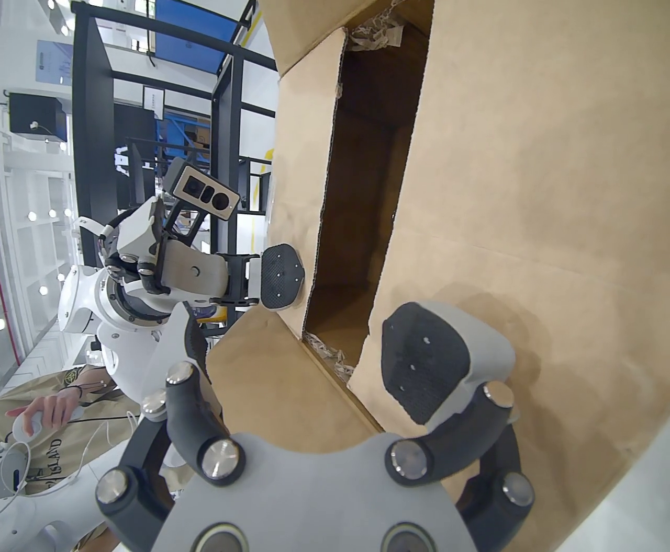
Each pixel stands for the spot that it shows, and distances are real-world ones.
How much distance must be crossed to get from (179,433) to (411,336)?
7.7cm

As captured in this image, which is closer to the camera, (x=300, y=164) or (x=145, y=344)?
(x=300, y=164)

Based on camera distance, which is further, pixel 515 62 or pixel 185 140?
pixel 185 140

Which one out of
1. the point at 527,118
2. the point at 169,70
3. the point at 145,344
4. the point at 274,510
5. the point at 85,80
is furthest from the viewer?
the point at 169,70

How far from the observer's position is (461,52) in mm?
88

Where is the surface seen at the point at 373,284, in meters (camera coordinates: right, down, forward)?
(0.065, 0.015, 0.379)

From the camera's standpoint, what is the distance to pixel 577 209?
67mm

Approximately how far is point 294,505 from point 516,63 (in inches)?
5.37

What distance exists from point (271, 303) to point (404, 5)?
21.3 cm

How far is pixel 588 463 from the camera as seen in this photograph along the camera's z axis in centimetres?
6.9

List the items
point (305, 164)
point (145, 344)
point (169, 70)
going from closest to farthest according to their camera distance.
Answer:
point (305, 164) → point (145, 344) → point (169, 70)

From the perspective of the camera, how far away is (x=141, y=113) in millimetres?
2463

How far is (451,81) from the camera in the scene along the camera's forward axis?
93 mm

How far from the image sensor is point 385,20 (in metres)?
0.13

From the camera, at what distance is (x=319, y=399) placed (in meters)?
0.18

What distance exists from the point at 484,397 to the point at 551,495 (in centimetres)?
5.2

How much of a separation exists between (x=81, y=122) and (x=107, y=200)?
23.1cm

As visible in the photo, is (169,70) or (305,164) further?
(169,70)

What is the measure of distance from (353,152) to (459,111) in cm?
23.4

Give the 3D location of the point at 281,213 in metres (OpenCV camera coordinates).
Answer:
(-0.045, -0.058, 0.240)

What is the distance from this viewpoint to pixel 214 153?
0.84 meters

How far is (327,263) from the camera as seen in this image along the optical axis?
34.5cm

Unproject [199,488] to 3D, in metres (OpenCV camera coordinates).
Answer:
(-0.028, 0.046, 0.053)
